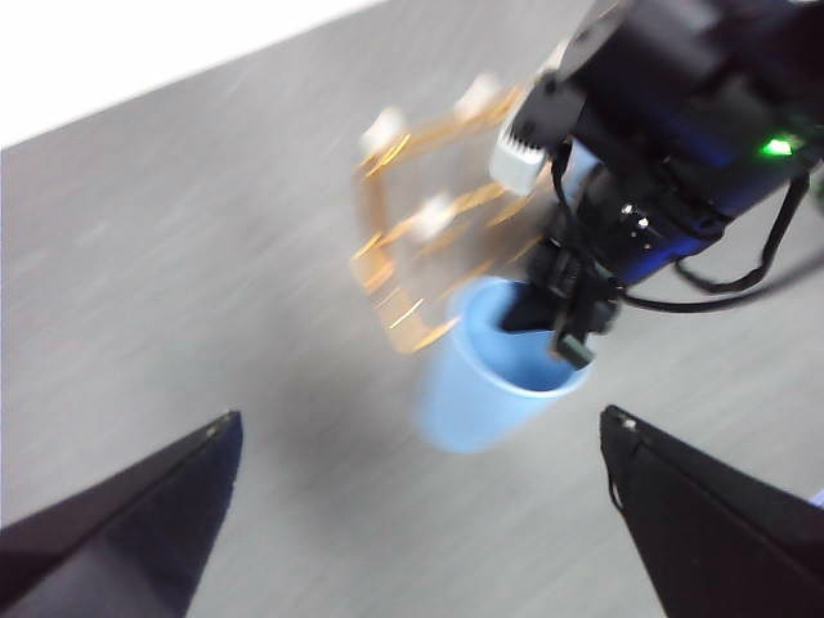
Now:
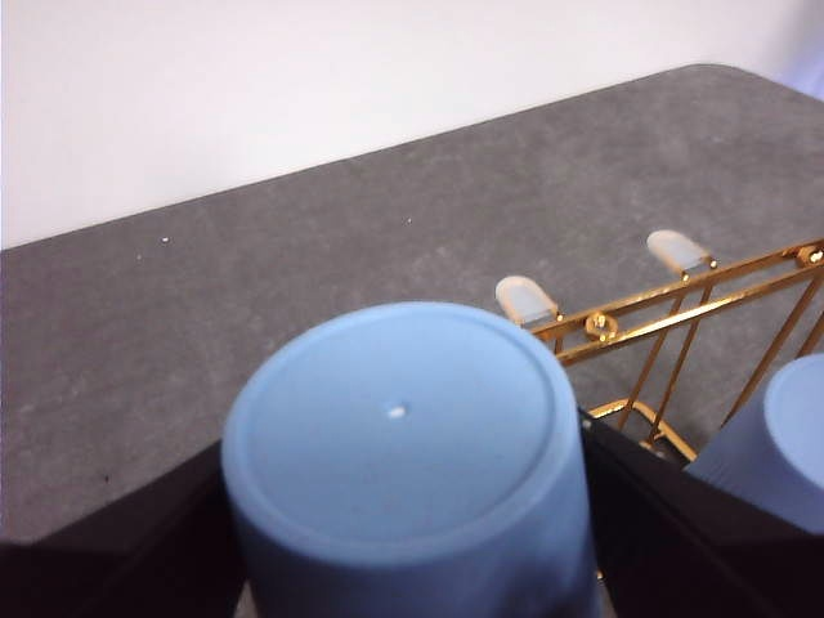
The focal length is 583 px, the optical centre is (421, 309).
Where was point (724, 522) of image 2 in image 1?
on the gripper
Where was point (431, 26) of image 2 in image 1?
out of view
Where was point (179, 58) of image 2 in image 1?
out of view
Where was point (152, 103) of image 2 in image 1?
out of view
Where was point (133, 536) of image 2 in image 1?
on the gripper
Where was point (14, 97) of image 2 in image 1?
out of view
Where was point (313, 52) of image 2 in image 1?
out of view
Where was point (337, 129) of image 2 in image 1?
out of view
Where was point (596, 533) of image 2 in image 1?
on the gripper
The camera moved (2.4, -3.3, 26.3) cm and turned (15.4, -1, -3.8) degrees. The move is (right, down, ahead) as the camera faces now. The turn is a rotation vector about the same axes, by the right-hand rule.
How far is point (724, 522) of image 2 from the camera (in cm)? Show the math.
Same point in image 1: it moves with the camera, so can't triangulate
Depth by eye: about 8.2 cm
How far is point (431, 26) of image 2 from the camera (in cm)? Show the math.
Same point in image 1: out of view, so can't triangulate
Depth by eye: about 57.5 cm
